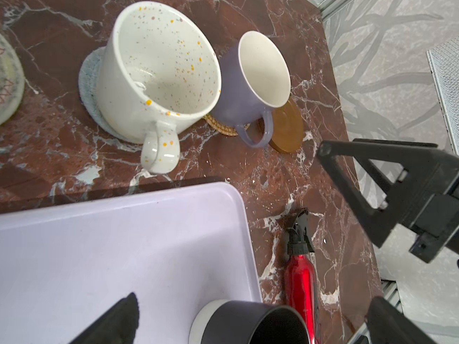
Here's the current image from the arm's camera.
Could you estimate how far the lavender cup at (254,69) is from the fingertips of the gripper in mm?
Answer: 304
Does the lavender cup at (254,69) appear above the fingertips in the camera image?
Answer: yes
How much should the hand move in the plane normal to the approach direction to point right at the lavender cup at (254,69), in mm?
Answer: 7 to the right, 62 up
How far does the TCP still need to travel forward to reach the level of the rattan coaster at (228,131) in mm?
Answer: 273
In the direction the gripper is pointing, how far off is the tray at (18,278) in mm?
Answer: 70
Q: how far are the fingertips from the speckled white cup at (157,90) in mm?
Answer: 250
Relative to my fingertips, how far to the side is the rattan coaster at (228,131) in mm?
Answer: 30 to the left
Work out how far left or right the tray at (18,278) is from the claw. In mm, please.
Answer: 176 to the left
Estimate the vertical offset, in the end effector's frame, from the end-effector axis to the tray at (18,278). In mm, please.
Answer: 59 down
